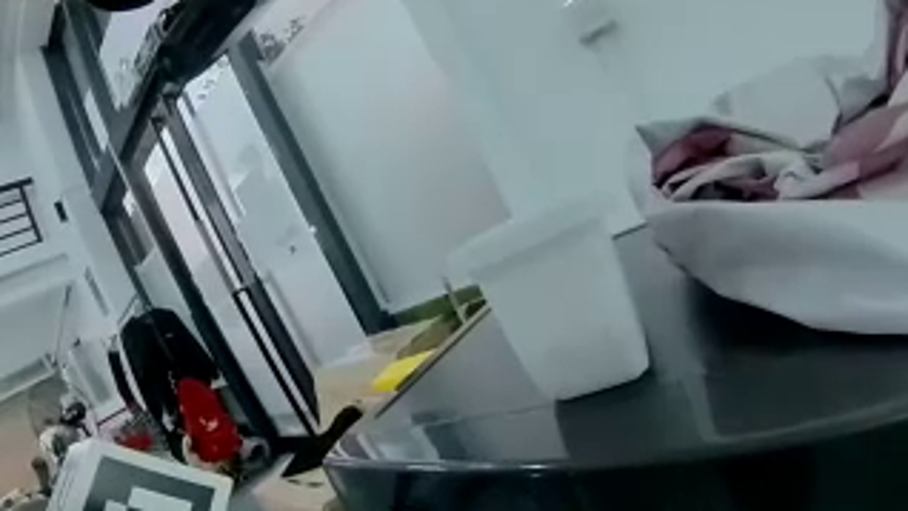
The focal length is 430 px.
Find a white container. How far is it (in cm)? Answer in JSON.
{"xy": [546, 269], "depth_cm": 17.4}
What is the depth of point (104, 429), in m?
2.569
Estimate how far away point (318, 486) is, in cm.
115.7
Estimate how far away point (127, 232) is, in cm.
323.7
